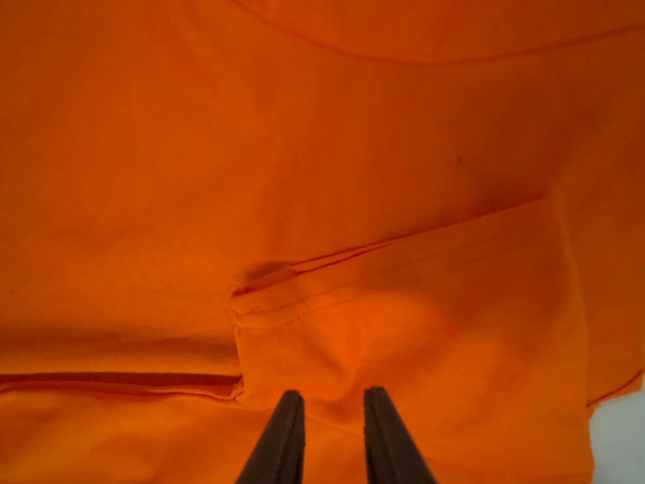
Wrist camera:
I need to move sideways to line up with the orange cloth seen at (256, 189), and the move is 3.5cm to the left.
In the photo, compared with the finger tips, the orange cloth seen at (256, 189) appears higher.
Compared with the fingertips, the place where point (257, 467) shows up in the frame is lower.
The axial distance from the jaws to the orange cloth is 6.5cm.
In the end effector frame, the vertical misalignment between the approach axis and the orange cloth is 4.7cm up.
